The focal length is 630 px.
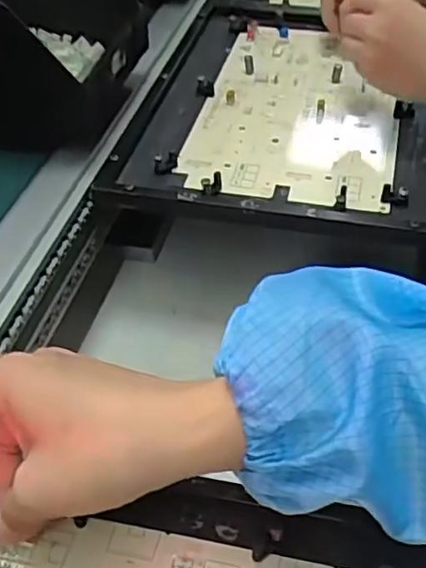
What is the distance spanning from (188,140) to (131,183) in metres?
0.09

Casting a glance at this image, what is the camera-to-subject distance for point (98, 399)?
252 mm

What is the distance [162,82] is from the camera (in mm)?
585

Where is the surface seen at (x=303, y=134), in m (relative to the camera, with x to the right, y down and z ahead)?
(0.077, -0.126, 0.544)

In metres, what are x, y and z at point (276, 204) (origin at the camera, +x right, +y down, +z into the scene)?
(0.047, -0.057, 0.464)

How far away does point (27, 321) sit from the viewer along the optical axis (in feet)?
1.35

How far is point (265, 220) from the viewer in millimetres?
463

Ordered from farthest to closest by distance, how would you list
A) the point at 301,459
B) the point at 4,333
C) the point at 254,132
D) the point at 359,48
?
the point at 254,132
the point at 359,48
the point at 4,333
the point at 301,459

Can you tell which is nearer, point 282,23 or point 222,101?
point 222,101

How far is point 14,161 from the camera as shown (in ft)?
1.70

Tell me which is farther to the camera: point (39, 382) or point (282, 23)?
point (282, 23)

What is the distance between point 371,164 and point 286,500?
32.8cm

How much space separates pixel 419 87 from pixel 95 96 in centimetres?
24.6

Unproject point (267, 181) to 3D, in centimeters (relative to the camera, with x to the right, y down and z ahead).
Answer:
(4.3, -7.8, 49.5)

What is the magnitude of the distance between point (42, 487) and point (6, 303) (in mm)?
188

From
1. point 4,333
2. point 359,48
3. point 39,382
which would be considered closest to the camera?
point 39,382

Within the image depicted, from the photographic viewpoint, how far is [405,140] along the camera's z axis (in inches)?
21.06

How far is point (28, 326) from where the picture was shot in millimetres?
412

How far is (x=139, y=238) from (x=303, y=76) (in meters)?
0.22

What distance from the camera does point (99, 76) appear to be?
1.614 feet

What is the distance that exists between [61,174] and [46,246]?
0.267ft

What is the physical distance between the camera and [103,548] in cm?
29.2

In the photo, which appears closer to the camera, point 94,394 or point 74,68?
point 94,394
